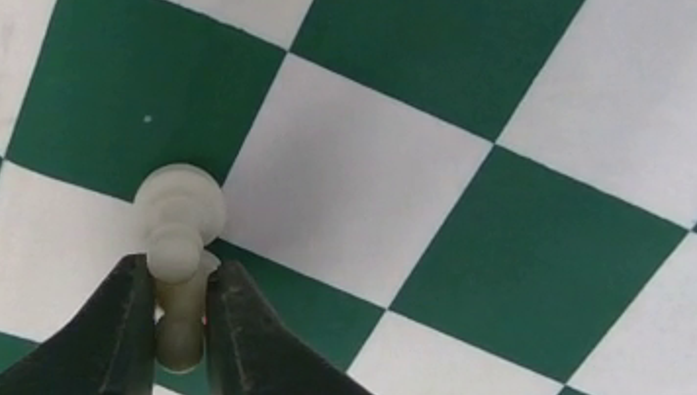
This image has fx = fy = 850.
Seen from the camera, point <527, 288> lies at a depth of 158 millimeters.
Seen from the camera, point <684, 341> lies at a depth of 164 millimeters.
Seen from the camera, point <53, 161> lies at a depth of 142 millimeters.
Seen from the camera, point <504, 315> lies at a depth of 161 millimeters.
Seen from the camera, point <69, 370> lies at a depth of 87 millimeters.
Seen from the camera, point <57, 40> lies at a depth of 132 millimeters.
